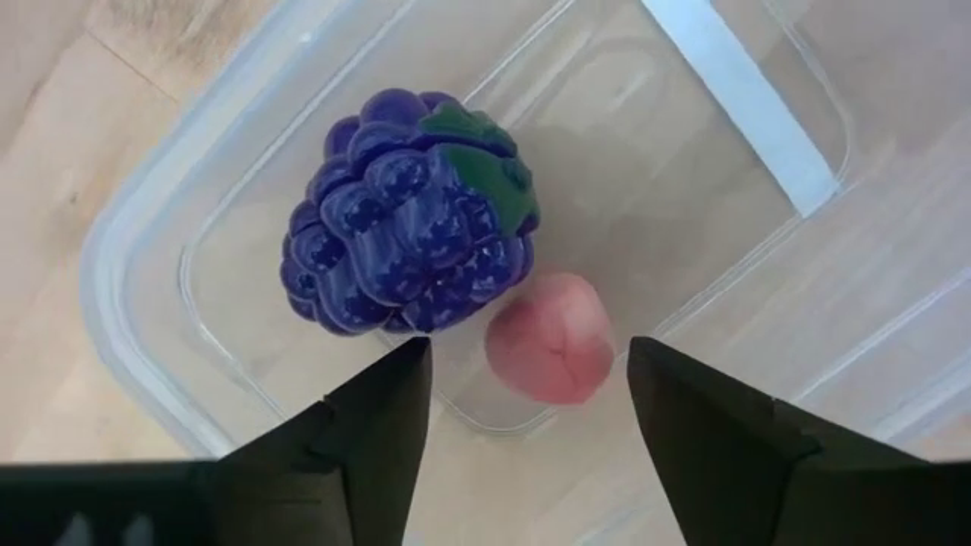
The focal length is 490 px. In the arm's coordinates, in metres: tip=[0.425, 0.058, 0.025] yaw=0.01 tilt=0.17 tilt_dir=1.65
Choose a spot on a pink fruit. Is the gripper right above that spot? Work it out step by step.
Pink fruit: pixel (549, 337)
Going straight down, the gripper lands at: (533, 357)
Gap right in the image ≈ 0.003 m
Gap up in the image ≈ 0.005 m
Image right, in the arm's axes = (cos(yaw), sin(yaw)) = (cos(0.01), sin(0.01)) = (1.000, 0.010)
Image up, in the arm's axes = (-sin(yaw), cos(yaw)) = (-0.010, 1.000)
Move = gap right · image right + gap up · image up = 0.003 · (1.000, 0.010) + 0.005 · (-0.010, 1.000) = (0.003, 0.005) m
Goal = tip + move = (0.425, 0.058) + (0.003, 0.005) = (0.428, 0.063) m
Distance to move = √(0.003² + 0.005²) = 0.006 m
Lined up (within 0.02 m)? 0.006 < 0.02, so yes
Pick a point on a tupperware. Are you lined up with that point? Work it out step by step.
Tupperware: pixel (137, 288)
Going straight down, the gripper lands at: (533, 357)
Gap right in the image ≈ -0.114 m
Gap up in the image ≈ 0.011 m
Image right, in the arm's axes = (cos(yaw), sin(yaw)) = (cos(0.01), sin(0.01)) = (1.000, 0.010)
Image up, in the arm's axes = (-sin(yaw), cos(yaw)) = (-0.010, 1.000)
Move = gap right · image right + gap up · image up = -0.114 · (1.000, 0.010) + 0.011 · (-0.010, 1.000) = (-0.114, 0.010) m
Goal = tip + move = (0.425, 0.058) + (-0.114, 0.010) = (0.311, 0.068) m
Distance to move = √((-0.114)² + 0.010²) = 0.114 m
Lined up (within 0.02 m)? 0.114 ≥ 0.02, so no
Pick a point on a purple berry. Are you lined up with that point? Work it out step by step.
Purple berry: pixel (405, 213)
Going straight down, the gripper lands at: (533, 357)
Gap right in the image ≈ -0.026 m
Gap up in the image ≈ 0.034 m
Image right, in the arm's axes = (cos(yaw), sin(yaw)) = (cos(0.01), sin(0.01)) = (1.000, 0.010)
Image up, in the arm's axes = (-sin(yaw), cos(yaw)) = (-0.010, 1.000)
Move = gap right · image right + gap up · image up = -0.026 · (1.000, 0.010) + 0.034 · (-0.010, 1.000) = (-0.026, 0.034) m
Goal = tip + move = (0.425, 0.058) + (-0.026, 0.034) = (0.399, 0.092) m
Distance to move = √((-0.026)² + 0.034²) = 0.043 m
Lined up (within 0.02 m)? 0.043 ≥ 0.02, so no
